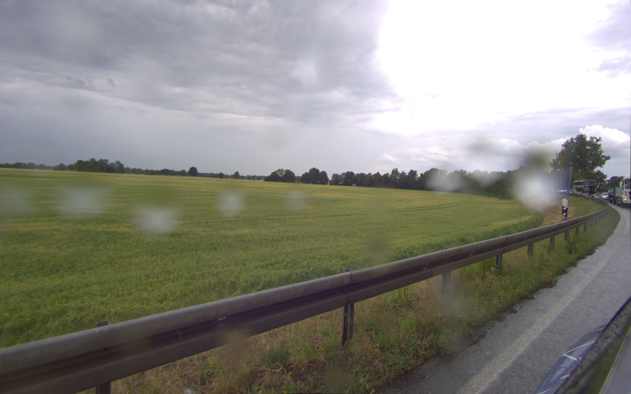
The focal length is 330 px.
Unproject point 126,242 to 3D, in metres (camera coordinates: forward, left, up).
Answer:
(12.21, 6.92, -1.77)

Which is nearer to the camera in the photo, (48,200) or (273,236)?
(273,236)

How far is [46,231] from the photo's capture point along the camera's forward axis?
13.7 meters

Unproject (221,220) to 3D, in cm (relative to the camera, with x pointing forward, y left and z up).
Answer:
(2063, 570, -165)

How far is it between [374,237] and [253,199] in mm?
29861

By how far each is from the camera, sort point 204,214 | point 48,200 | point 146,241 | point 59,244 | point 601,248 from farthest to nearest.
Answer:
point 48,200
point 204,214
point 146,241
point 59,244
point 601,248

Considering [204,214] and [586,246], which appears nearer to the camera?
[586,246]

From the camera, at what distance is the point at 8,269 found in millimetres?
8407

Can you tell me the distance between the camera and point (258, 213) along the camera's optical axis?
26.0 meters

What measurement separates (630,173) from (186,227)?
45878 mm

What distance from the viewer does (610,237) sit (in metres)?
10.9

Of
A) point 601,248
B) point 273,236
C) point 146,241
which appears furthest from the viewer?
point 273,236

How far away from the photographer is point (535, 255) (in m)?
6.72

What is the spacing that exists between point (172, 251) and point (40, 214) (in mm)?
14053

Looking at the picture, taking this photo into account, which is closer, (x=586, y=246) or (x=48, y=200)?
(x=586, y=246)

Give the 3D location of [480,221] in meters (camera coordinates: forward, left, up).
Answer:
(27.61, -14.33, -2.33)

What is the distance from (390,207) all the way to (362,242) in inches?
1118

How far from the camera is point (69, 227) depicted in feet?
49.9

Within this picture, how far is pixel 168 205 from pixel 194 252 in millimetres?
20575

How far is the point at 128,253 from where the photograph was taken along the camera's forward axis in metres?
10.5

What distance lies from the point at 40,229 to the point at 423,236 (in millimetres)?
17986

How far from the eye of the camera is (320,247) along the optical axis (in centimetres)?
1256

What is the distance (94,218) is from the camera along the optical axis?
710 inches
